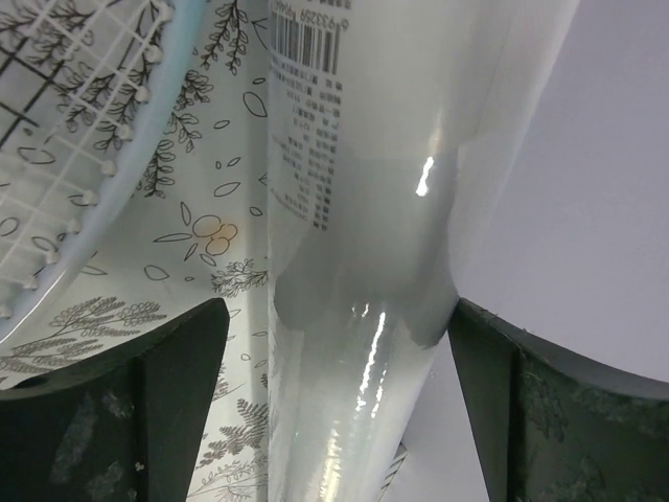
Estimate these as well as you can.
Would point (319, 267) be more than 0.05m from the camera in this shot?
Yes
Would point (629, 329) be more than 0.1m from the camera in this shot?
Yes
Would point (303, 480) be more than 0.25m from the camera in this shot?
No
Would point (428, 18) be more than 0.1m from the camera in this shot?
No
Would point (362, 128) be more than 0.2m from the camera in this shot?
No
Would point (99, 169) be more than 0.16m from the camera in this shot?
No
